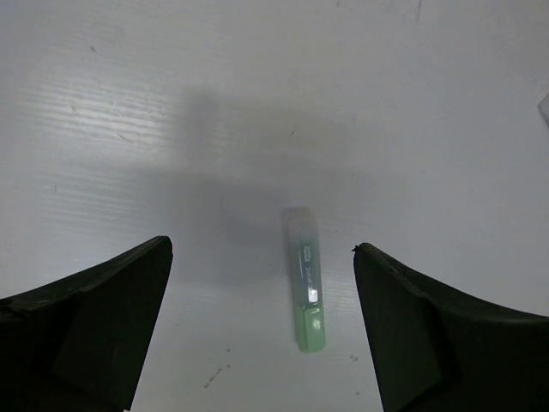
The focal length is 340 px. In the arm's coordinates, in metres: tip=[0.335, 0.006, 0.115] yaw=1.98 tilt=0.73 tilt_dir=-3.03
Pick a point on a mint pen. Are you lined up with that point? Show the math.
Mint pen: at (302, 231)
Spot straight below the gripper: (231, 204)
Offset right in the image ≈ 0.053 m
Offset up in the image ≈ -0.021 m
Image right, in the arm's axes = (cos(yaw), sin(yaw)) = (cos(1.98), sin(1.98)) = (-0.398, 0.917)
Image up, in the arm's axes = (-sin(yaw), cos(yaw)) = (-0.917, -0.398)
Move = offset right × image right + offset up × image up = 0.053 × (-0.398, 0.917) + (-0.021) × (-0.917, -0.398) = (-0.002, 0.057) m
New position = tip + move = (0.335, 0.006) + (-0.002, 0.057) = (0.333, 0.063) m
Distance to move = √((-0.002)² + 0.057²) = 0.057 m
Lined up (within 0.02 m)? 0.057 ≥ 0.02, so no
